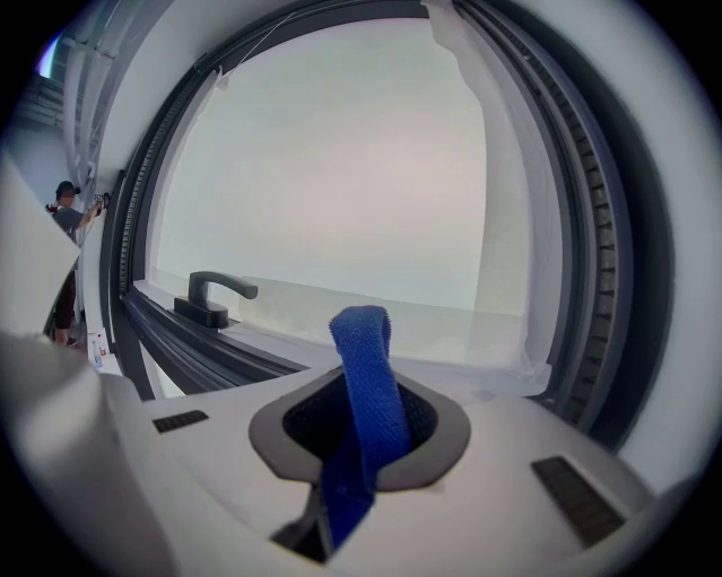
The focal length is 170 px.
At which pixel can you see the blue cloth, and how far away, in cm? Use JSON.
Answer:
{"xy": [367, 383], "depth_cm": 7.1}

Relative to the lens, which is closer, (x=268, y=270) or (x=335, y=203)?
(x=335, y=203)

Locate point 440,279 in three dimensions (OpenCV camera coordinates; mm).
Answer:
(67, -7, 136)

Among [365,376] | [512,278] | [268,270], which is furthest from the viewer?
[268,270]

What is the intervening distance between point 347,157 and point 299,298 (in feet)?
0.505

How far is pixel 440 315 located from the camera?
137 millimetres

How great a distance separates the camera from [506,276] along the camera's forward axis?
11.9cm

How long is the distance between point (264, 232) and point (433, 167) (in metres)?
0.189

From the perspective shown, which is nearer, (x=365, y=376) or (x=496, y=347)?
(x=365, y=376)

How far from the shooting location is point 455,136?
0.121 metres

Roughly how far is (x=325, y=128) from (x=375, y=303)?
0.208 metres

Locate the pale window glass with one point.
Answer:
[337, 169]

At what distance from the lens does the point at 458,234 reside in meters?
0.130

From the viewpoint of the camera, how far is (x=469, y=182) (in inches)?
4.84

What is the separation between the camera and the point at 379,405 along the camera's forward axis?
0.066 m

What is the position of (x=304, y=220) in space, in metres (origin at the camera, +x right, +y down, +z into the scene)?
(-0.058, -0.069, 0.162)

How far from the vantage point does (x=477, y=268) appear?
12.7 cm

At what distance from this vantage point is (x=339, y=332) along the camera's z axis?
3.38 inches

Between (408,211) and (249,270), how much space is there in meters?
0.187
